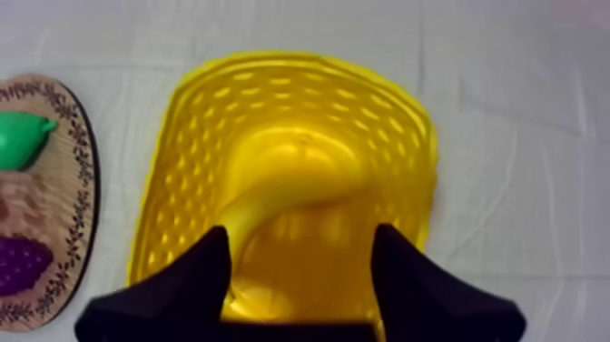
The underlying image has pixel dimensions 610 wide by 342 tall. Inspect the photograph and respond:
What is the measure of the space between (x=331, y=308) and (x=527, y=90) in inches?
12.67

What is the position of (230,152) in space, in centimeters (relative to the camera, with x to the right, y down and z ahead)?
(-7.5, -1.7, 30.5)

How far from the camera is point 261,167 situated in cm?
31.2

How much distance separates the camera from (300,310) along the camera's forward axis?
291 millimetres

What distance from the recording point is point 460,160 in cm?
33.0

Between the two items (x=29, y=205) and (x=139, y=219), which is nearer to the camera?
(x=139, y=219)

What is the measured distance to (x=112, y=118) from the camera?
1.047 ft

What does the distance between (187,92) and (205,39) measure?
0.146 meters

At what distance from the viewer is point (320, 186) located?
0.311m

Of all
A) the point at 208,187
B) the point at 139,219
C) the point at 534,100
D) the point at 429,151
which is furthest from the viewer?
the point at 534,100

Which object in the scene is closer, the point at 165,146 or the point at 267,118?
the point at 165,146

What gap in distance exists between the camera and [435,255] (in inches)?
12.24

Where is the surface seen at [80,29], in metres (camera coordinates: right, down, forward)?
(-0.289, -0.175, 0.338)

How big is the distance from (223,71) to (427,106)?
8.14 inches

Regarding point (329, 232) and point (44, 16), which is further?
point (44, 16)

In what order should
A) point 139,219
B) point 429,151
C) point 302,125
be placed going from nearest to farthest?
point 139,219, point 429,151, point 302,125

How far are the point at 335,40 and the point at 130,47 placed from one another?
22.6 cm

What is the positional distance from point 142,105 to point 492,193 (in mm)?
366

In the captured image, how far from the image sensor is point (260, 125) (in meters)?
0.312

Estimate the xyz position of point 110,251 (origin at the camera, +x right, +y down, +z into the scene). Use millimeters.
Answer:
(-198, 77, 294)

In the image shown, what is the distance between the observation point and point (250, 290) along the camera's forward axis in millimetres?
291

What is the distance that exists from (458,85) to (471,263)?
0.183 metres

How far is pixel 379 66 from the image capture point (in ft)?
1.124
